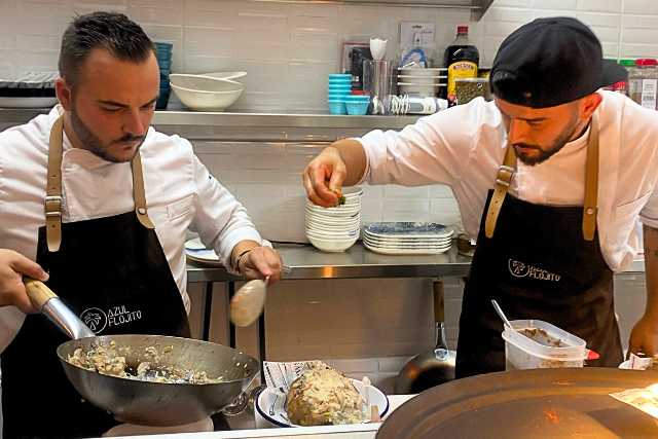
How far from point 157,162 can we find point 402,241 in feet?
4.17

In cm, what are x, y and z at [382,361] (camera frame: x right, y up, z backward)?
(26, -69, -344)

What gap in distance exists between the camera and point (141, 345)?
145 cm

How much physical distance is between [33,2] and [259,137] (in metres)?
1.07

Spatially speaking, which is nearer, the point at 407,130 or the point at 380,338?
the point at 407,130

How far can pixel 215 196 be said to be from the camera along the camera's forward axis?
2.24 m

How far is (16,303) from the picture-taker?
154 cm

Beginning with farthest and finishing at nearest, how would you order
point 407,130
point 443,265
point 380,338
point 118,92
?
point 380,338, point 443,265, point 407,130, point 118,92

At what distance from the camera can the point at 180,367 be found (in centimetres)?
144

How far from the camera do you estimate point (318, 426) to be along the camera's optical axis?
1297 mm

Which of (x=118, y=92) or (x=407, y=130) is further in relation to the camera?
(x=407, y=130)

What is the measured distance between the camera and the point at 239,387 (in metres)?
1.20

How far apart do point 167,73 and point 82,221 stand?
121 centimetres

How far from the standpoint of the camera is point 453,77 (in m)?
3.08

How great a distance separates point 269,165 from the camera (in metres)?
3.20

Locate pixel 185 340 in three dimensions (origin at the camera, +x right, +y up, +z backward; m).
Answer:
(-0.29, -0.25, -1.45)

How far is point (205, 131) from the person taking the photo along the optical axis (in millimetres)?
3045

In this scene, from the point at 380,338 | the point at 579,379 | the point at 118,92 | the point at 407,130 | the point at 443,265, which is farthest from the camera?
the point at 380,338

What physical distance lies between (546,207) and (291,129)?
1.46m

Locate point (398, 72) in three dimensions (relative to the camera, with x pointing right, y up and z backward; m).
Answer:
(0.30, 0.64, -3.10)

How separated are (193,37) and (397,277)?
1.34 metres

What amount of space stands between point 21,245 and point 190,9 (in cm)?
153
